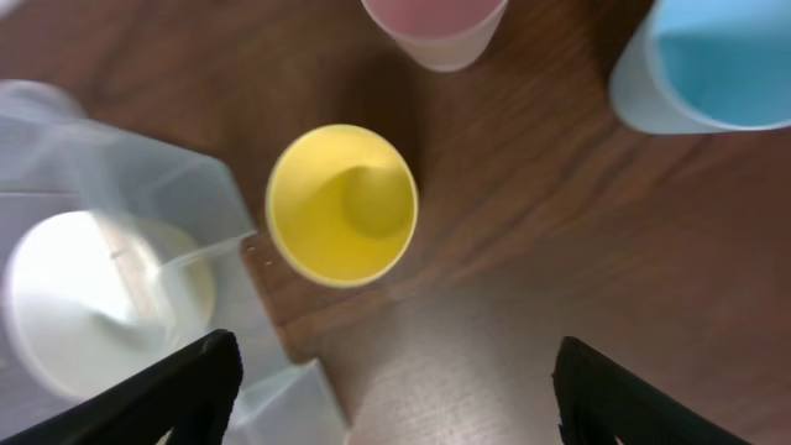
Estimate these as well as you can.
Depth-wise, along the approach, the pink cup near x=435, y=45 lies in front of the fingers by 13 cm.
The lateral offset of the light blue cup near x=701, y=74 from the gripper fingertips is 18 cm right.
In the photo, the pink cup near x=435, y=45 is found to the right of the gripper.
In the tool frame, the up-or-down offset from the tool line to the light blue cup near x=701, y=74 is 5 cm up.
